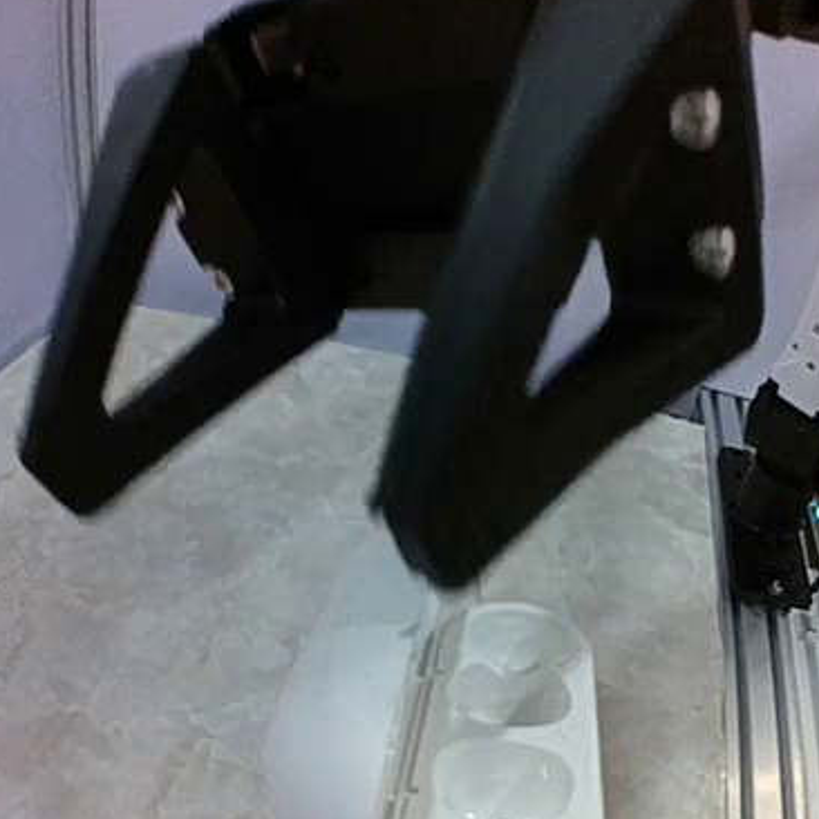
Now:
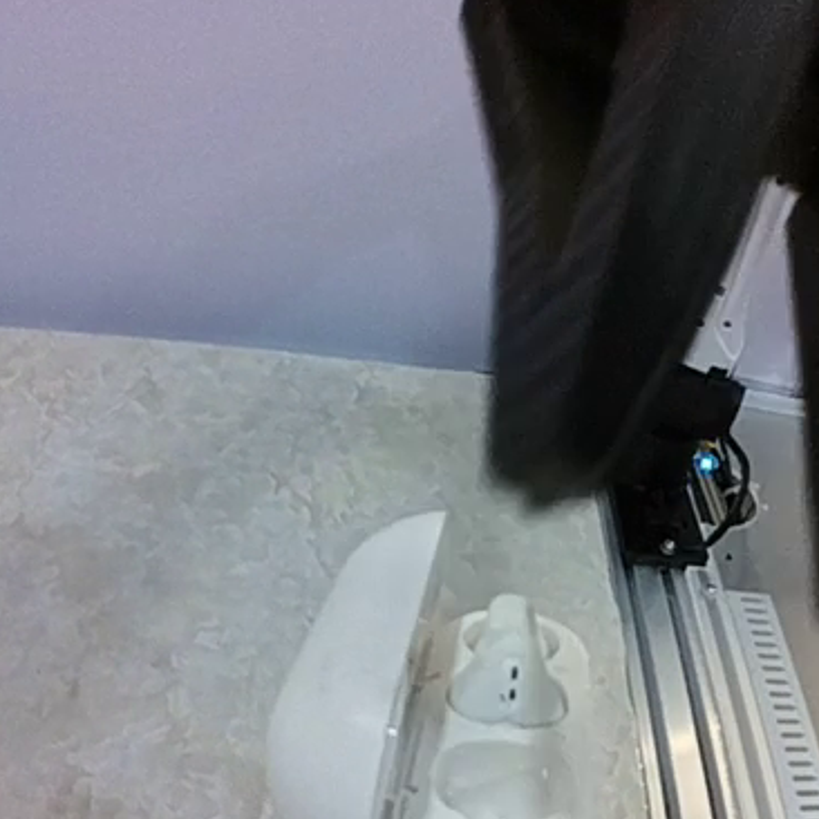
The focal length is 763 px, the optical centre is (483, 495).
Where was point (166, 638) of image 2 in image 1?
[296, 619]
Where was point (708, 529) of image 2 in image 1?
[814, 574]
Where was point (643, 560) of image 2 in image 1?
[750, 598]
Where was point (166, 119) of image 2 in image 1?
hidden
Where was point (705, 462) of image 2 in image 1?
out of view
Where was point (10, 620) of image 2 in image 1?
[147, 585]
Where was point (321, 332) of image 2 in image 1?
hidden
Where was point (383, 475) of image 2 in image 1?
hidden
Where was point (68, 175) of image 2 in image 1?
hidden
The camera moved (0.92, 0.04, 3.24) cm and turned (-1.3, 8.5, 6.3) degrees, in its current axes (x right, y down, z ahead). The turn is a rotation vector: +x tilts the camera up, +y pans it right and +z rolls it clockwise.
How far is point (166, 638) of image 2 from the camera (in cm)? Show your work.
In image 1: (296, 619)
Lens distortion: too large to triangulate
Estimated depth: about 44.1 cm
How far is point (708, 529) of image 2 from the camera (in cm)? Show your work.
In image 1: (814, 574)
Lens distortion: too large to triangulate
Estimated depth: about 60.3 cm
